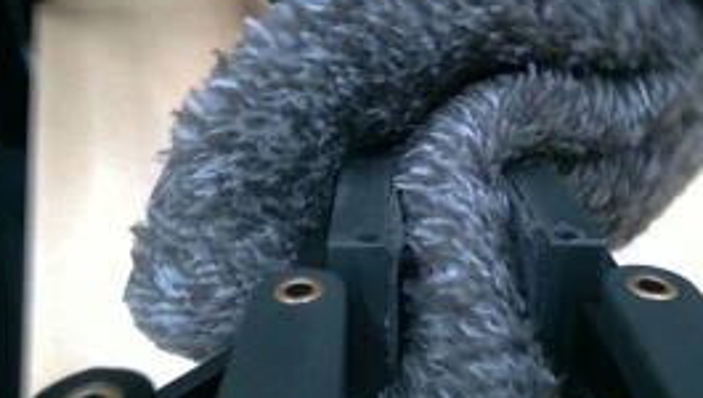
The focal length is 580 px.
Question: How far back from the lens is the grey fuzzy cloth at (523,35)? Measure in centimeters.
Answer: 8.1 cm

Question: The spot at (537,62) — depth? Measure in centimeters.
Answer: 8.6 cm

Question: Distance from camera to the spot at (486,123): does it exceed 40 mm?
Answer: Yes

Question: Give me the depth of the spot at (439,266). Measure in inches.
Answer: 3.2 in

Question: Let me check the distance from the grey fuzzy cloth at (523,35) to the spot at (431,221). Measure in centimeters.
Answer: 3.0 cm

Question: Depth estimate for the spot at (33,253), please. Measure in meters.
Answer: 0.215 m

